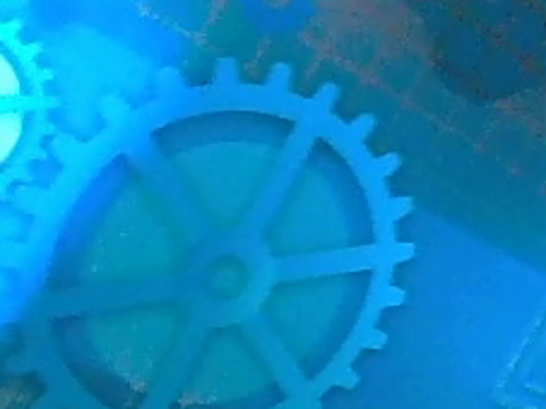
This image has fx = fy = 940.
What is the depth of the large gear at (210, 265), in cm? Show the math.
Real span ≈ 27.0 cm
Edge pixels: (16, 274), (410, 256)
Span in the image = √((410 - 16)² + (274 - 256)²) = 394 px
Depth = focal length · real span / span in the image = 940 · 27.0 / 394 = 64.4 cm
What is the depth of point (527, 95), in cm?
69.0
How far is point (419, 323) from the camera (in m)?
0.716
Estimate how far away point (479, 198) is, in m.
0.702
